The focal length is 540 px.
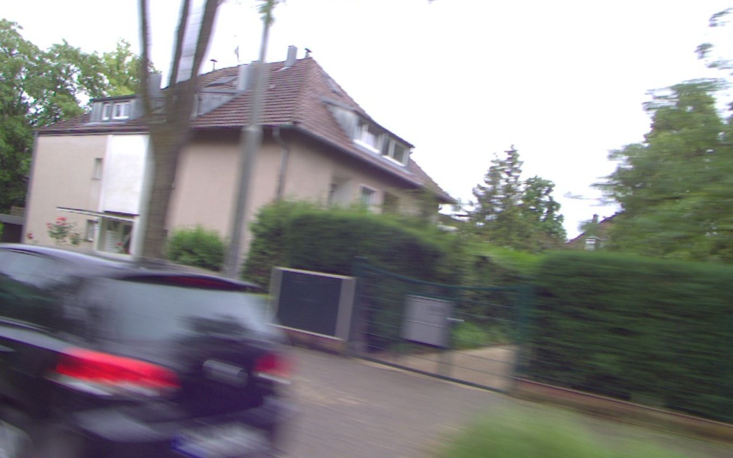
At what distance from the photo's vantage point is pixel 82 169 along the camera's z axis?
24.3m

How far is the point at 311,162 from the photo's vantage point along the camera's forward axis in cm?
1937

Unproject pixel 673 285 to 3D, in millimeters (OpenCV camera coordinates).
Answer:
(4012, 718, 7042)

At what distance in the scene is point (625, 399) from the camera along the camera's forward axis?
289 inches

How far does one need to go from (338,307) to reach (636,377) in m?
4.80

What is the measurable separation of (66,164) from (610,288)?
24.9 meters

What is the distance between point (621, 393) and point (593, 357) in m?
0.57

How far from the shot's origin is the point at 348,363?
28.8ft

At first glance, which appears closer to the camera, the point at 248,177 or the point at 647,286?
the point at 647,286

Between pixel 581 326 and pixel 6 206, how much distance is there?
40.8 metres

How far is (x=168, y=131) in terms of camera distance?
24.0 feet

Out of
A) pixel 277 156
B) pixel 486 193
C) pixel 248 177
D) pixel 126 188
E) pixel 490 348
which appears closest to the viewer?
pixel 248 177

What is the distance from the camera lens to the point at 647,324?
708cm

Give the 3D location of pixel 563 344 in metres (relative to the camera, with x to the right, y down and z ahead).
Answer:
(2.79, 1.58, 7.55)

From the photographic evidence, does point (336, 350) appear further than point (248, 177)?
No

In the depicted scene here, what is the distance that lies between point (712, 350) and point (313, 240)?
6788 millimetres

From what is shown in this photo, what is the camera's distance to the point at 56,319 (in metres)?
2.81

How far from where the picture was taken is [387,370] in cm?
866

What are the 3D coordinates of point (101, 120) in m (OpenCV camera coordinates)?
(-12.31, -4.83, 25.42)

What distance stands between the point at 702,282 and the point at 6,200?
39.4 metres

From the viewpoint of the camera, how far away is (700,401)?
670 cm

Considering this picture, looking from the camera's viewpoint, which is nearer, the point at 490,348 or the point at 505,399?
the point at 505,399

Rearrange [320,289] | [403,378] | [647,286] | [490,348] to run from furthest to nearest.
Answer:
[490,348], [320,289], [403,378], [647,286]
